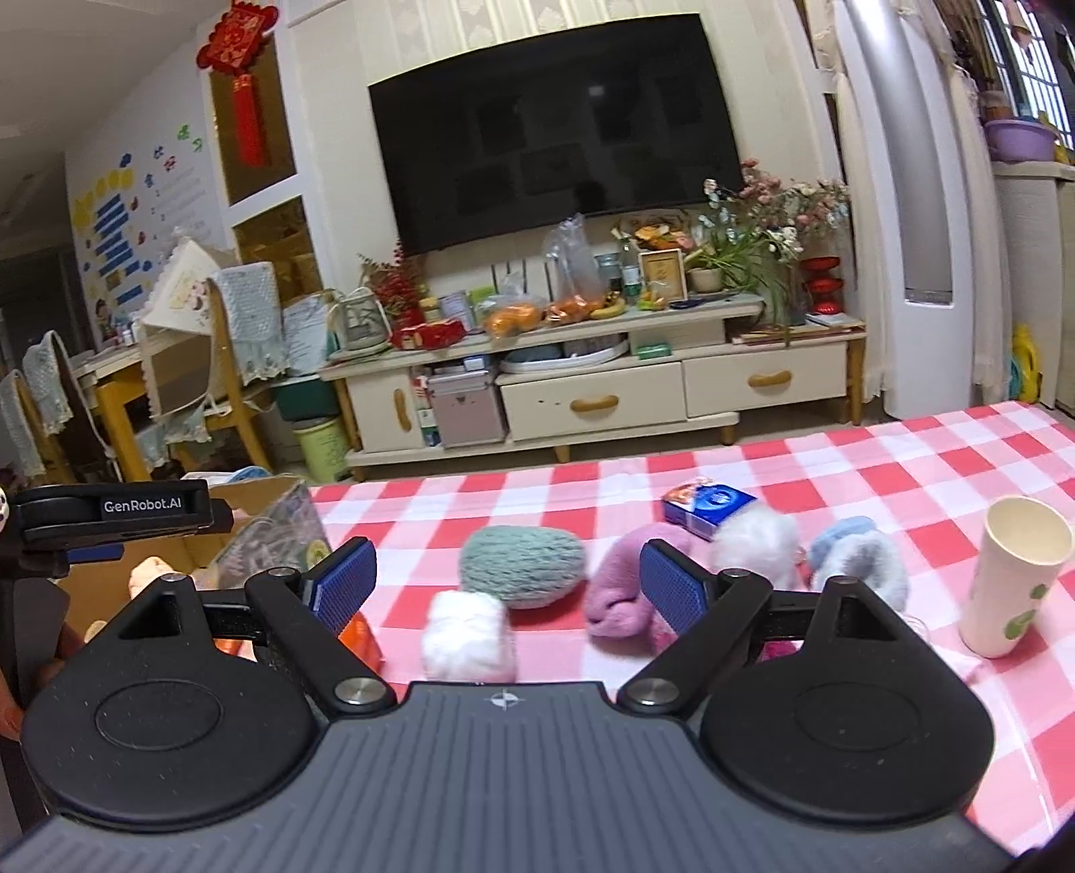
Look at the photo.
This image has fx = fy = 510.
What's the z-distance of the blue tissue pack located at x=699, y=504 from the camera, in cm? 38.3cm
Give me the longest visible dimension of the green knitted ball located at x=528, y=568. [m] 0.087m
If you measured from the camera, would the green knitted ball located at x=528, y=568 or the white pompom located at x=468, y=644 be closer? the white pompom
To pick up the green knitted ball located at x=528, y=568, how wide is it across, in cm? 5.7cm
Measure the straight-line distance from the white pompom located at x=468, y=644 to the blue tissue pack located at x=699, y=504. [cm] 21.9cm
